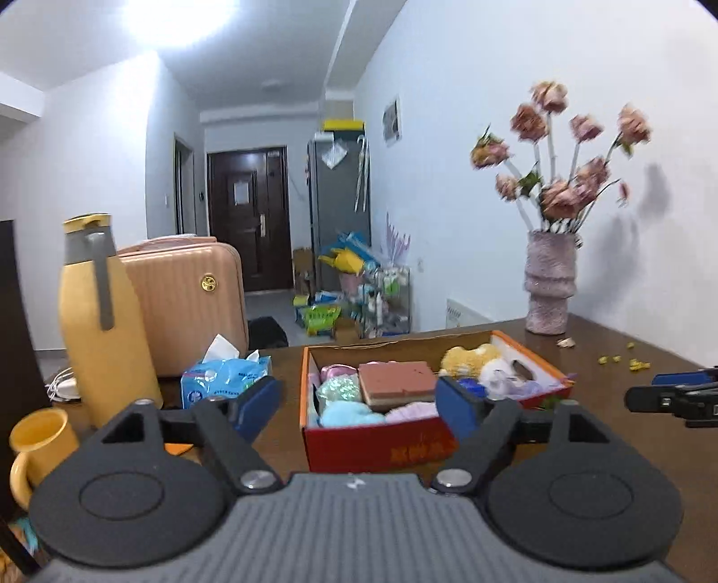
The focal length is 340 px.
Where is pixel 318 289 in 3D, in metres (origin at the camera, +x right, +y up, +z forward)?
(-0.395, 0.090, 3.329)

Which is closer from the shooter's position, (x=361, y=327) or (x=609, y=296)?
(x=609, y=296)

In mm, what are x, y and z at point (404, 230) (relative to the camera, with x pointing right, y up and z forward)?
(320, 474, 2274)

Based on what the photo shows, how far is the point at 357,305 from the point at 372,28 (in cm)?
226.9

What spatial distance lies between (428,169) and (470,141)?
1.600ft

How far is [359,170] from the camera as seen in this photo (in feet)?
9.909

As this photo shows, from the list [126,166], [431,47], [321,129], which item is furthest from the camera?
[321,129]

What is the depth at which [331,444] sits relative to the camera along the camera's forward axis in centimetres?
31.2

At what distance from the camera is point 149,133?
2176 mm

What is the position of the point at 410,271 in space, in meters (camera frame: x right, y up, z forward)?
(0.352, 0.186, 2.224)

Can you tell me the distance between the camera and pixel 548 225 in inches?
25.13

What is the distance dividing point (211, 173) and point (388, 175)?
303.7 cm

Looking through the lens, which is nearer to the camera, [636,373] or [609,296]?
[636,373]

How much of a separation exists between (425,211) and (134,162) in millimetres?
2309

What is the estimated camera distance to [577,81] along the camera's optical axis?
64.2 cm

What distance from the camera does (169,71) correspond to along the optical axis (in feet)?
7.788

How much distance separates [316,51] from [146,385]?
3.329 m

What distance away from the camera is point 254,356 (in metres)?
0.480

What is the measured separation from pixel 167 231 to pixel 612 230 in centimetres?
331.6

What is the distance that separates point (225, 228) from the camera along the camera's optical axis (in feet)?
14.641

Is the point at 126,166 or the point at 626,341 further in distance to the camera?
the point at 126,166

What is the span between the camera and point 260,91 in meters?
3.447

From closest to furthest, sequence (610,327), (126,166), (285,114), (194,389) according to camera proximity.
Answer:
(194,389)
(610,327)
(126,166)
(285,114)
